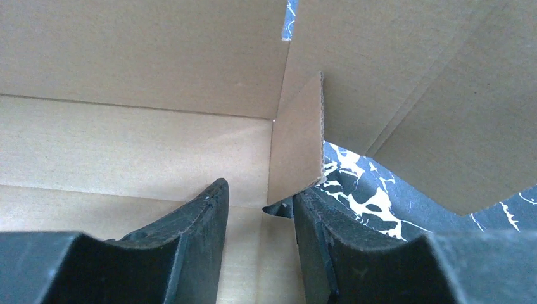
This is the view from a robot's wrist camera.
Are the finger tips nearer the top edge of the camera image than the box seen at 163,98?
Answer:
Nope.
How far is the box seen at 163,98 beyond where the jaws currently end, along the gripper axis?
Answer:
Approx. 0.051m.
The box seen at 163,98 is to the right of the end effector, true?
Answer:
Nope.
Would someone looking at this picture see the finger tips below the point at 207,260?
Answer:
Nope.
